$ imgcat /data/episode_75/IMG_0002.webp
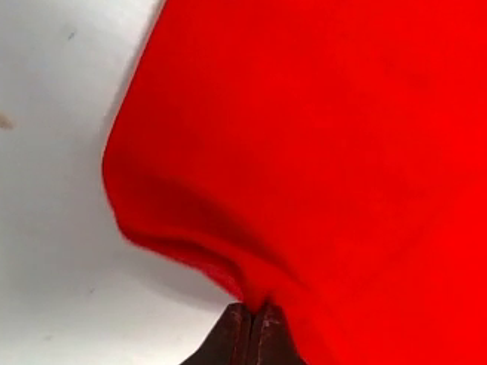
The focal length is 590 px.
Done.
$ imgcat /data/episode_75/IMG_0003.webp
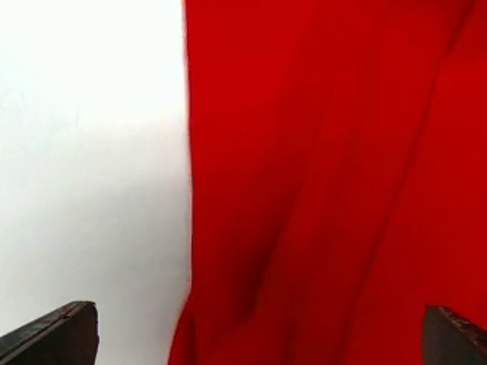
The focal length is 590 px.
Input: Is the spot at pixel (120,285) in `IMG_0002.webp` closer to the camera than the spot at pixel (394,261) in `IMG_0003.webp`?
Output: yes
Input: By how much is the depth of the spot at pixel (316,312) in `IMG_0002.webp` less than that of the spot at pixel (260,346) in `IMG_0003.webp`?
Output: 9.7 cm
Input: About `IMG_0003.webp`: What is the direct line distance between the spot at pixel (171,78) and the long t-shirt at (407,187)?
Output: 12.7 cm
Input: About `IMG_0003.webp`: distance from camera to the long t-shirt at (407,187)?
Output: 29.1 cm
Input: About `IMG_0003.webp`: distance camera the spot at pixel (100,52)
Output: 28.6 cm
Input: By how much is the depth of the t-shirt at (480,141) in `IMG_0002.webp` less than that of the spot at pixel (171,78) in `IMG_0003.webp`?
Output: 10.4 cm
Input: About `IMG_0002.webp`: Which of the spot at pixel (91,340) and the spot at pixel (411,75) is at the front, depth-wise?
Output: the spot at pixel (411,75)
